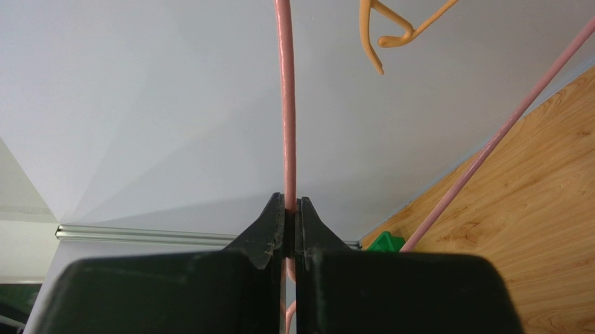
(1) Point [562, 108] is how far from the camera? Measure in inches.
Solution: ~20.0 in
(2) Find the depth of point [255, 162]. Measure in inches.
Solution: ~26.0 in
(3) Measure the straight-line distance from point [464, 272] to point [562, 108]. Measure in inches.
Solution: ~25.9 in
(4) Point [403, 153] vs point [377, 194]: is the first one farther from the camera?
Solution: no
